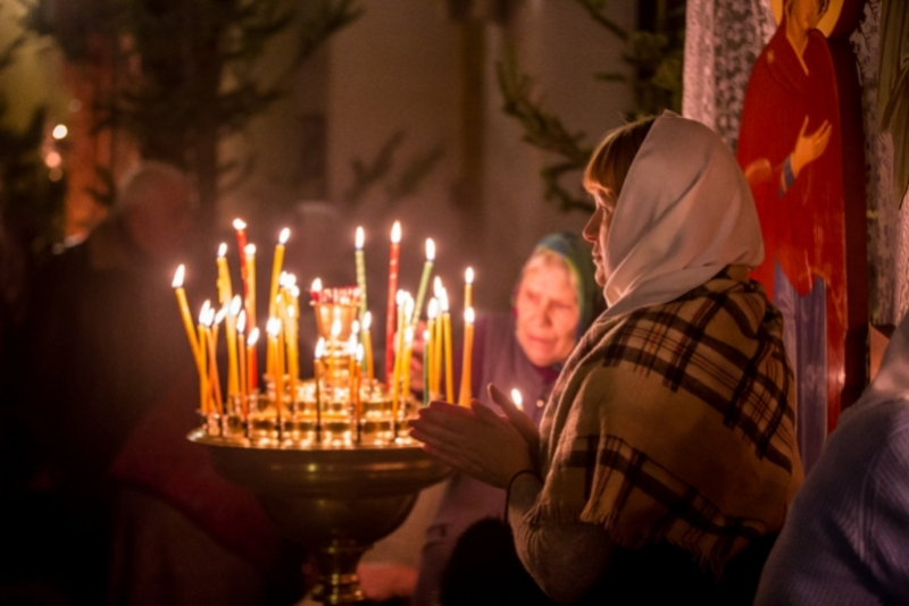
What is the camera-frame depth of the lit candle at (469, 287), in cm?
261.7
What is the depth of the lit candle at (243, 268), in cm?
262.1
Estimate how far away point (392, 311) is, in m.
2.713
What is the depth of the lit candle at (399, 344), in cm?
261.7
